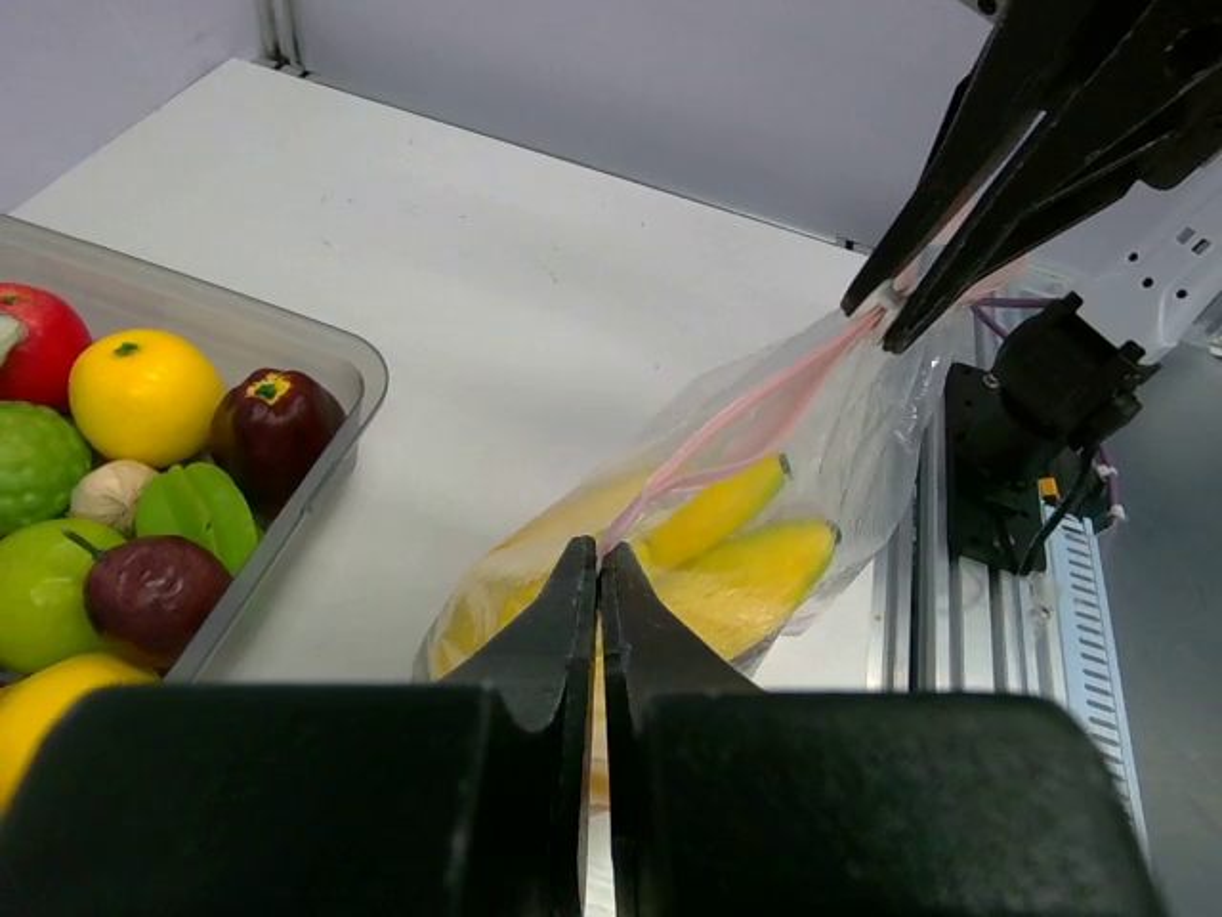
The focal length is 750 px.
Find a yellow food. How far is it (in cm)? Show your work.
Position in the image: (146, 392)
Opposite edges: (119, 458), (166, 332)
Size in pixels = √((166 − 119)² + (458 − 332)²) = 134 px
True size ≈ 7.8 cm
Depth = focal length × true size ÷ size in pixels = 750 × 7.8 ÷ 134 = 43.7 cm
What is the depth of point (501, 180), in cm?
70.6
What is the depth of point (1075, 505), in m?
0.577
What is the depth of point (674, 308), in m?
0.639
